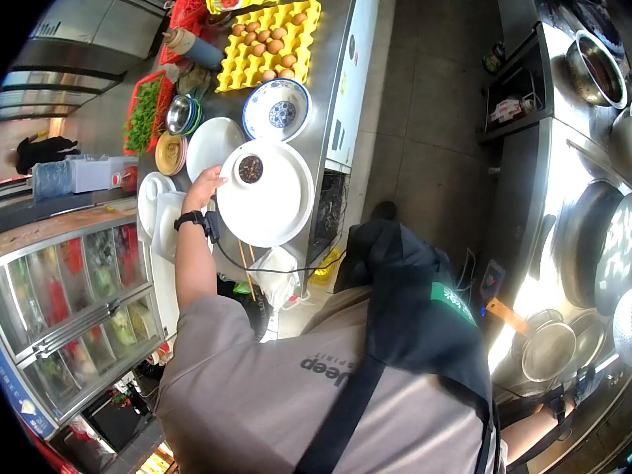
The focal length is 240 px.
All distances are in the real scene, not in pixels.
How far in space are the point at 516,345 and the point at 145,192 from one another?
1.51 m

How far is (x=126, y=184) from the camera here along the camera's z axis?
5.338 feet

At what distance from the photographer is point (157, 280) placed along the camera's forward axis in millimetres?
1544

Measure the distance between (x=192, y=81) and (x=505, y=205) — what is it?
1.25 meters

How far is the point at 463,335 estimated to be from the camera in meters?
0.26

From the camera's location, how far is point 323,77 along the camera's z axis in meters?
0.55

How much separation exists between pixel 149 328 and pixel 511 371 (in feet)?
7.82

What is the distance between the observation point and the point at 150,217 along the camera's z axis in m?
0.76

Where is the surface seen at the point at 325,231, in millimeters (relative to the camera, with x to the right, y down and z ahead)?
(50, -27, 1254)

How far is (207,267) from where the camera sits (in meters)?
0.40

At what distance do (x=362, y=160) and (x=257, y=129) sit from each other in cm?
89.0

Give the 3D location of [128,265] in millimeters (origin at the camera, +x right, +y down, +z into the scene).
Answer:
(-1370, 202, 1363)

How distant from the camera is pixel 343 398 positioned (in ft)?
0.54

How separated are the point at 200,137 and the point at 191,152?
0.183 ft

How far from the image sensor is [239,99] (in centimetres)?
63.3

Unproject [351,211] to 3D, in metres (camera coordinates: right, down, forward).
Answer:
(0.207, -0.146, 1.398)

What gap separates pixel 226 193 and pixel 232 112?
28.3 centimetres

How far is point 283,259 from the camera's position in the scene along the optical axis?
63.8 centimetres
